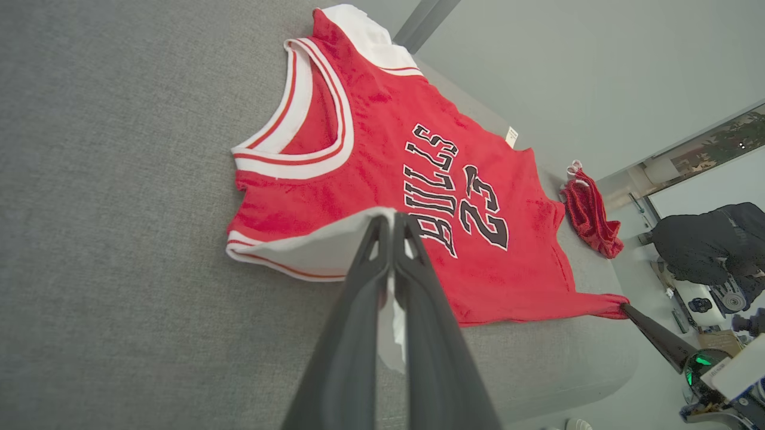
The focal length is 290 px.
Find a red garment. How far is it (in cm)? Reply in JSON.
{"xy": [596, 229], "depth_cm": 49.8}
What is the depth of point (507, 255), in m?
0.338
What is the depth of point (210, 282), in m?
0.168
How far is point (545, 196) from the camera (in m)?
0.461
